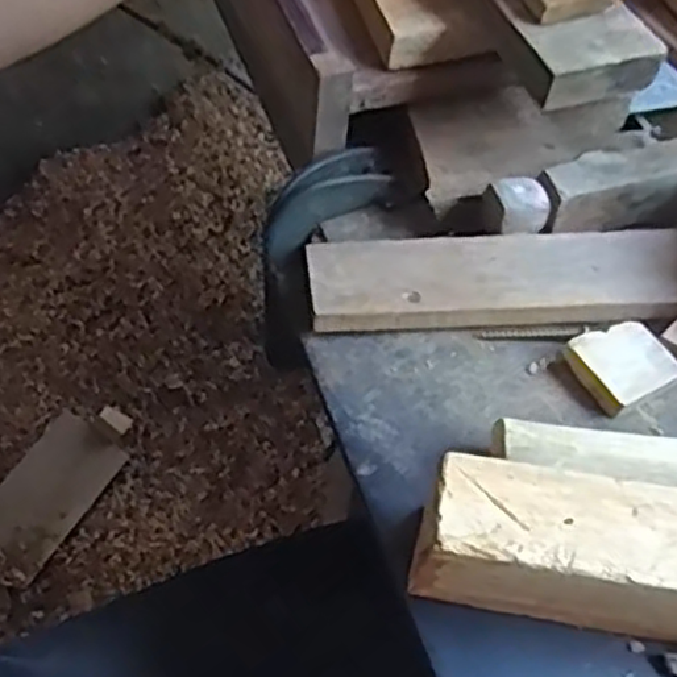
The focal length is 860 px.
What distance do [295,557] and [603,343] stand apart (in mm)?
211

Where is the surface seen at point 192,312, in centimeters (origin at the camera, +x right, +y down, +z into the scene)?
(-19.6, -3.0, 113.2)

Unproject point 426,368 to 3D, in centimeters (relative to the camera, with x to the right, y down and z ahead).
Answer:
(3.8, 1.5, 39.6)

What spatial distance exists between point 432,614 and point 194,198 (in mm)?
941

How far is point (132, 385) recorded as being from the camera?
112.7cm

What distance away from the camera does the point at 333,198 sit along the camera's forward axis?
45.8cm

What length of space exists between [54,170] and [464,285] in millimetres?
983

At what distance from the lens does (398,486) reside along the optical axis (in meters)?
0.357

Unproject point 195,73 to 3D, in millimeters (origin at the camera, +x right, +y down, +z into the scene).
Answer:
(-204, -359, 1237)

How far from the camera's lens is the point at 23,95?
1132 millimetres

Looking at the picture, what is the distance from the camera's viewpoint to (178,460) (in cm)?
111.0

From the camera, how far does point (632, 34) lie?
42.9 cm

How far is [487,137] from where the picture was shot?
0.470m

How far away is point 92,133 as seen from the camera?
1236mm

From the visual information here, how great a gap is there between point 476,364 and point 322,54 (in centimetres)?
17.3

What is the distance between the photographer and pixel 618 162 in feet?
1.450
